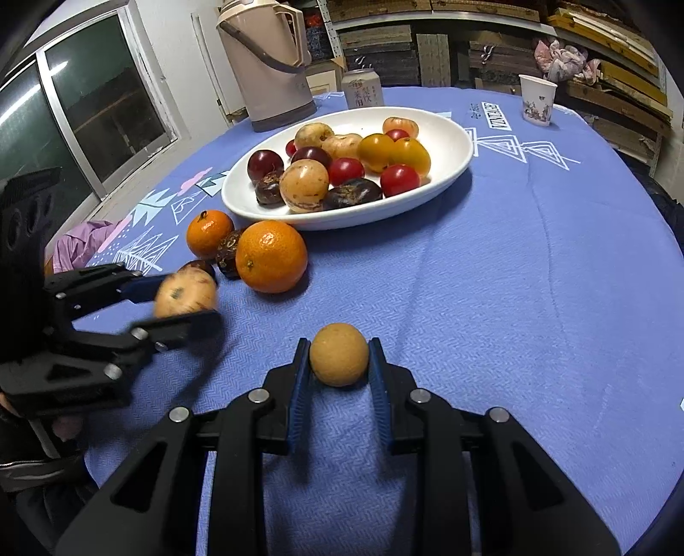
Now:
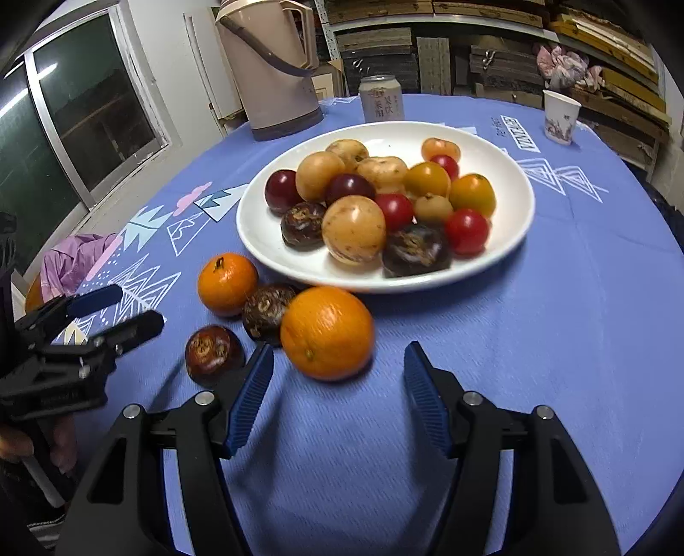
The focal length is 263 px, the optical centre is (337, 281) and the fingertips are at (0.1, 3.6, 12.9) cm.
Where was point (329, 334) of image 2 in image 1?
[263, 246]
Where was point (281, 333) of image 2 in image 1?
[235, 255]
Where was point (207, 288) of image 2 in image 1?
[192, 234]
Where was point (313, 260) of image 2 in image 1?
[276, 212]
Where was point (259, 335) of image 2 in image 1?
[225, 265]
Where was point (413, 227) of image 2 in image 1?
[353, 181]
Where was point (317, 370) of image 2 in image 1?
[256, 278]
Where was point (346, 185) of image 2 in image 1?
[306, 154]
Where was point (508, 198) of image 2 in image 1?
[449, 158]
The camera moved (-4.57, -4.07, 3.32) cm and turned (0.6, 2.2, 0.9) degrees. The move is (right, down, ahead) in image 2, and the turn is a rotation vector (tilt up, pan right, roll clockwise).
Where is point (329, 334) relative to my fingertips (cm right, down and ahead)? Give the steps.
In image 1: (263, 246)
Lens distortion: small
With the camera's turn undone = (263, 246) rotated by (-0.6, -2.2, -0.9) degrees = (252, 250)
Parallax in y = 250 − 334 = -84 px
Pixels from centre = 250 − 281 = -31 px
Depth = (focal length × move down − pixels from centre × move ahead) / parallax = (263 × (-4.07) − (-31) × 3.32) / (-84) = (-1070.41 − (-102.92)) / (-84) = -967.49 / (-84) = 11.5 cm
Right of the camera = (x − centre x) × depth / focal length = (329 − 337) × 11.5 / 263 = -0.3 cm
Down from the camera = (y − centre y) × depth / focal length = (334 − 281) × 11.5 / 263 = 2.3 cm
From the fingertips = (right, down, depth) − fingertips = (-0.3, 2.3, 11.5) − (0.1, 3.6, 12.9) = (-0.4, -1.3, -1.4) cm
Is that point where the fingertips would close? maybe
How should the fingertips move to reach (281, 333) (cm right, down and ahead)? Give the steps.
In image 1: (235, 255)
Lens distortion: small
With the camera's turn undone = (235, 255) rotated by (-0.6, -2.2, -0.9) degrees = (223, 259)
Parallax in y = 259 − 333 = -74 px
Pixels from centre = 259 − 281 = -22 px
Depth = (focal length × move down − pixels from centre × move ahead) / parallax = (263 × (-4.07) − (-22) × 3.32) / (-74) = (-1070.41 − (-73.04)) / (-74) = -997.37 / (-74) = 13.5 cm
Right of the camera ≈ -3.0 cm
Down from the camera ≈ 2.8 cm
From the fingertips = (right, down, depth) − fingertips = (-3.0, 2.8, 13.5) − (0.1, 3.6, 12.9) = (-3.1, -0.8, 0.6) cm
Is that point where the fingertips would close? maybe
